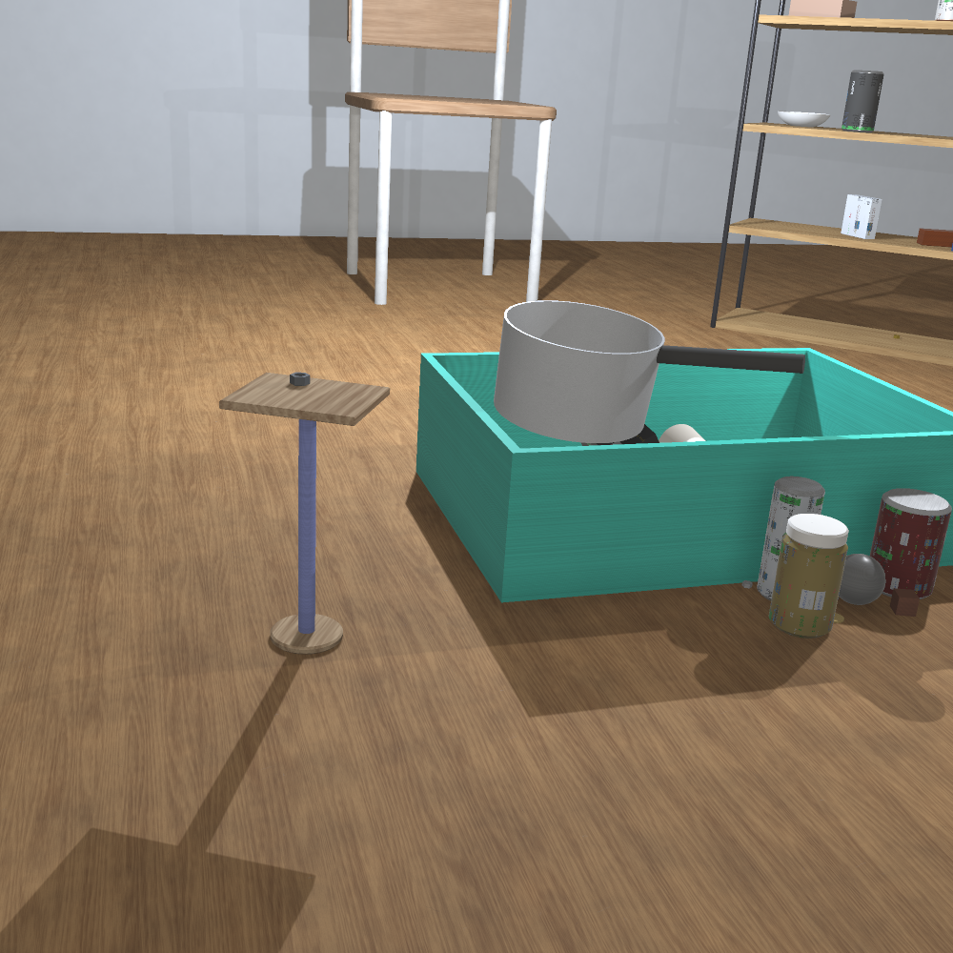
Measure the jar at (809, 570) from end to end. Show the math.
Physical span ~ 12.8 cm
Edge pixels: (797, 637), (820, 515)
Apparent span = sqrt((820 - 797)**2 + (637 - 515)**2) = 124 px
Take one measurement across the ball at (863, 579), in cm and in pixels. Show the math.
Physical span ~ 5.4 cm
Edge pixels: (859, 604), (868, 555)
Apparent span = sqrt((868 - 859)**2 + (604 - 555)**2) = 50 px
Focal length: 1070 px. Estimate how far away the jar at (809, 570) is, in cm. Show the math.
Distance from the camera = focal length * physical span / apparent span = 1070 * 12.8 / 124 = 110.5 cm
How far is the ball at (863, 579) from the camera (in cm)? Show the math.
Distance from the camera = focal length * physical span / apparent span = 1070 * 5.4 / 50 = 115.6 cm
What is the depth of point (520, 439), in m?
1.520
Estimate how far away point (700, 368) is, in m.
1.561
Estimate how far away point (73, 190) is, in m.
3.211
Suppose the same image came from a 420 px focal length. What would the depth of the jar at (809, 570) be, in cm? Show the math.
Distance from the camera = focal length * physical span / apparent span = 420 * 12.8 / 124 = 43.4 cm
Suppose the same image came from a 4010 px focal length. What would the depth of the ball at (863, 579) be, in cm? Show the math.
Distance from the camera = focal length * physical span / apparent span = 4010 * 5.4 / 50 = 433.1 cm
